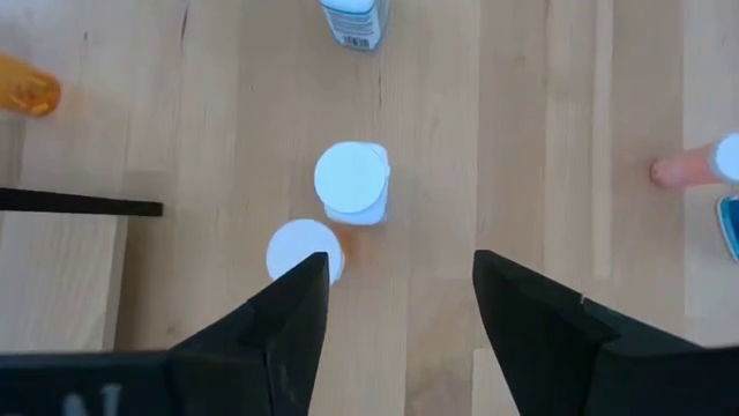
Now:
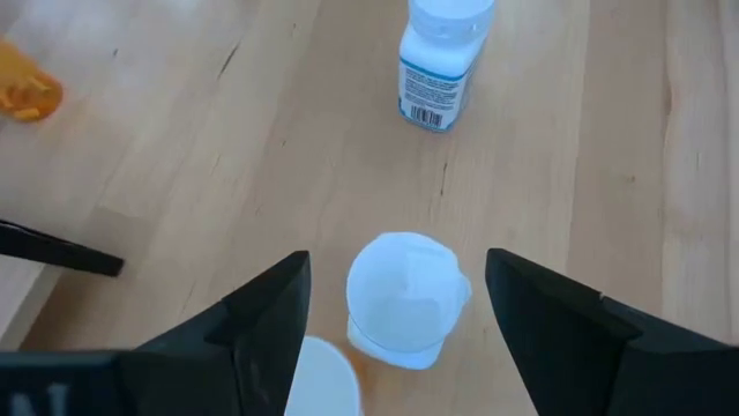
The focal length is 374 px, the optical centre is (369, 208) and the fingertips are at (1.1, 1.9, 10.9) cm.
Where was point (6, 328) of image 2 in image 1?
[110, 270]
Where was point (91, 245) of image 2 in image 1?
[133, 198]
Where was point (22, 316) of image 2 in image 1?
[116, 257]
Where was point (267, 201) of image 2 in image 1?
[251, 138]
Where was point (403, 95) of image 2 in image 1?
[333, 28]
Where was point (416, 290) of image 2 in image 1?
[357, 178]
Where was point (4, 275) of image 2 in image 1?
[93, 231]
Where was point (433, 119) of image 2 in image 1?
[362, 43]
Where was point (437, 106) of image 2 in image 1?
[361, 34]
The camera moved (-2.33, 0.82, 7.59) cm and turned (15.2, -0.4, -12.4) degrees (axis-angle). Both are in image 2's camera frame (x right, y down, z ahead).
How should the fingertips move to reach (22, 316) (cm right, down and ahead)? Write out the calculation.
Match in image 1: (116, 257)
Lens distortion: small
With the camera's turn undone = (116, 257) rotated by (-15.2, 0.4, 12.4) degrees = (91, 303)
Shift in x = 91 - 22 = 69 px
Pixels from centre = 91 - 369 = -278 px
Depth = (focal length * move right - pixels from centre * move ahead) / shift = (374 * (-2.33) - (-278) * 7.59) / 69 = (-871.42 - (-2110.02)) / 69 = 1238.6 / 69 = 18.0 cm
Right of the camera ≈ -16.9 cm
Down from the camera ≈ 5.3 cm
Offset = (right, down, depth) - fingertips = (-16.9, 5.3, 18.0) - (1.1, 1.9, 10.9) = (-18.0, 3.4, 7.1) cm
Would the fingertips close on that exact spot? no
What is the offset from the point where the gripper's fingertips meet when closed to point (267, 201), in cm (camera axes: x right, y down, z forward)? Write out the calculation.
Match in image 1: (251, 138)
Lens distortion: small, but the point shifts too little to triangulate reliably
Depth by eye ≈ 22.6 cm
Right of the camera = (x - centre x) * depth / focal length = (267 - 369) * 22.6 / 374 = -6.2 cm
Down from the camera = (y - centre y) * depth / focal length = (201 - 208) * 22.6 / 374 = -0.4 cm
Offset = (right, down, depth) - fingertips = (-6.2, -0.4, 22.6) - (1.1, 1.9, 10.9) = (-7.3, -2.3, 11.7) cm
Would the fingertips close on that exact spot? no
